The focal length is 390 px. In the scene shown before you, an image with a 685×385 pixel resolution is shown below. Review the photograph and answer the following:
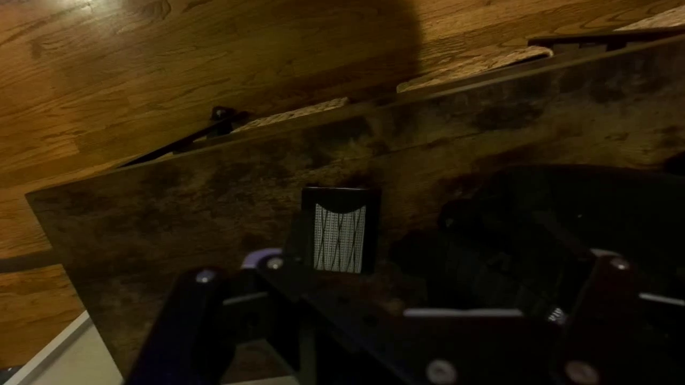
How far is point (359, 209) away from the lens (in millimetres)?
457

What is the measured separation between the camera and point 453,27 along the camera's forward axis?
3.610 ft

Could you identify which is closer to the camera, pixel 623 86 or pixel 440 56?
pixel 623 86

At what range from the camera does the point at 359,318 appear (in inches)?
3.38

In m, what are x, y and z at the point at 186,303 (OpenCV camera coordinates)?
(-0.039, 0.027, 0.096)

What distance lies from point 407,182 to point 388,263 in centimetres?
11.2

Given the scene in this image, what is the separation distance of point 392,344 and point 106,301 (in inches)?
24.25

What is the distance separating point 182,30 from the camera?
3.828ft

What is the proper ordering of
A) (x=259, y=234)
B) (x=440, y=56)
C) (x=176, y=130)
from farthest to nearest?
(x=176, y=130) > (x=440, y=56) > (x=259, y=234)

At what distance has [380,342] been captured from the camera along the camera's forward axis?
7.7cm

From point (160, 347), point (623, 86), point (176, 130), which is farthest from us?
point (176, 130)

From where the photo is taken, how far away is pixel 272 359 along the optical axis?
1.892 ft

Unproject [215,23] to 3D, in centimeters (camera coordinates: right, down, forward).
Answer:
(-37.9, -50.0, 115.0)

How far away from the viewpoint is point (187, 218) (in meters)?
0.508

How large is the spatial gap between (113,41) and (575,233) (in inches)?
52.75

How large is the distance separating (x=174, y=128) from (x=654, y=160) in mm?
1239

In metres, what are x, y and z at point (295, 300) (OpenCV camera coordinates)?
(-0.012, 0.026, 0.097)

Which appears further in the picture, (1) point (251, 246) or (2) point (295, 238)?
(1) point (251, 246)

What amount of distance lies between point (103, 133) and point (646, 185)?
4.728ft

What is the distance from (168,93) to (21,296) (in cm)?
109.8

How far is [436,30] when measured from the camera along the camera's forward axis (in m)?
1.106

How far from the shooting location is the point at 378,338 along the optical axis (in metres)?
0.078

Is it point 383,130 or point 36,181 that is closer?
point 383,130
